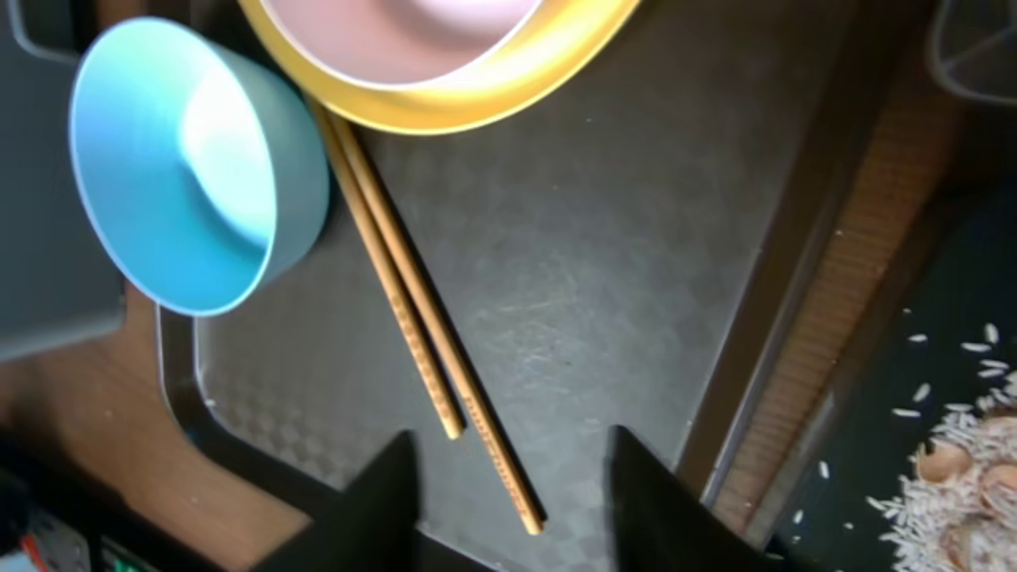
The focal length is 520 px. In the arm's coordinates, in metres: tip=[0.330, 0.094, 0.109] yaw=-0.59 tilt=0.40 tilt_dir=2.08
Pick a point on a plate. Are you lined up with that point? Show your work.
Plate: pixel (485, 92)
Where the gripper would land: (613, 303)
Offset right in the image ≈ -0.048 m
Offset up in the image ≈ 0.079 m
Image right, in the arm's axes = (cos(yaw), sin(yaw)) = (cos(-0.59), sin(-0.59)) = (0.831, -0.556)
Image up, in the arm's axes = (-sin(yaw), cos(yaw)) = (0.556, 0.831)
Move = offset right * image right + offset up * image up = -0.048 * (0.831, -0.556) + 0.079 * (0.556, 0.831) = (0.004, 0.092) m
New position = tip + move = (0.330, 0.094) + (0.004, 0.092) = (0.334, 0.186) m
Length of the move = sqrt(0.004^2 + 0.092^2) = 0.092 m
Lined up (within 0.02 m)? 0.092 >= 0.02, so no
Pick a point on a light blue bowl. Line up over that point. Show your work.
Light blue bowl: pixel (199, 153)
Where the gripper would land: (613, 303)
Offset right in the image ≈ -0.215 m
Offset up in the image ≈ 0.056 m
Image right, in the arm's axes = (cos(yaw), sin(yaw)) = (cos(-0.59), sin(-0.59)) = (0.831, -0.556)
Image up, in the arm's axes = (-sin(yaw), cos(yaw)) = (0.556, 0.831)
Move = offset right * image right + offset up * image up = -0.215 * (0.831, -0.556) + 0.056 * (0.556, 0.831) = (-0.148, 0.166) m
New position = tip + move = (0.330, 0.094) + (-0.148, 0.166) = (0.182, 0.260) m
Length of the move = sqrt((-0.148)^2 + 0.166^2) = 0.222 m
Lined up to begin with (within 0.02 m)? 0.222 >= 0.02, so no
